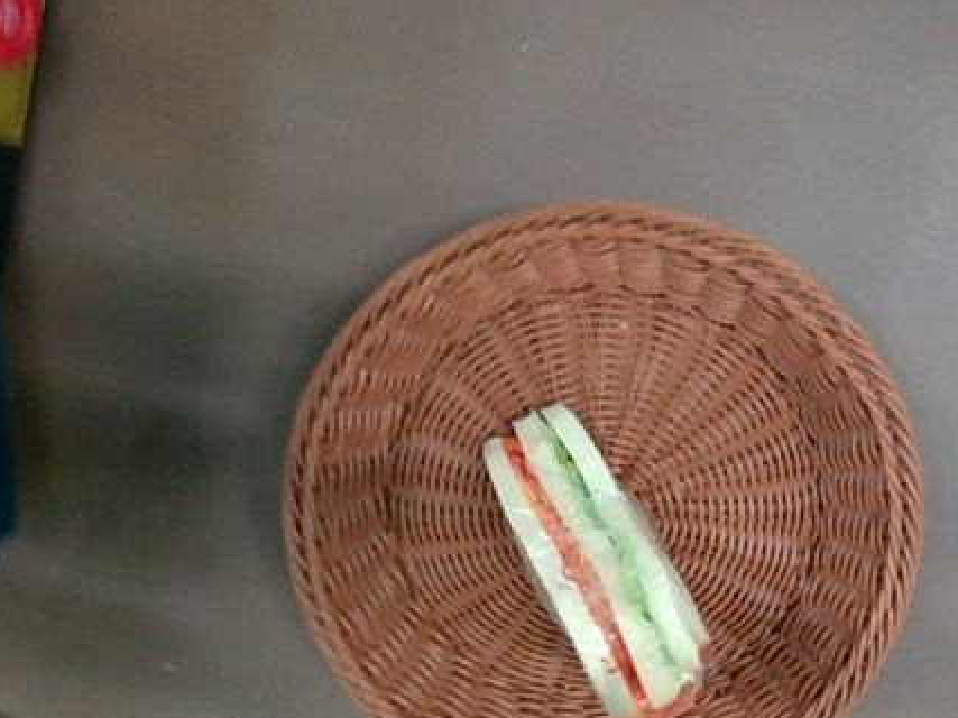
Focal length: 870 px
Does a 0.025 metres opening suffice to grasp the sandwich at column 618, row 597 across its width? no
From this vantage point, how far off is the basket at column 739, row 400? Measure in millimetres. 427 millimetres
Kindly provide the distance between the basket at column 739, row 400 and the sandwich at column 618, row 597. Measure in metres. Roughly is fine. 0.12 metres
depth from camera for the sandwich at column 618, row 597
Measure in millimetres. 359 millimetres
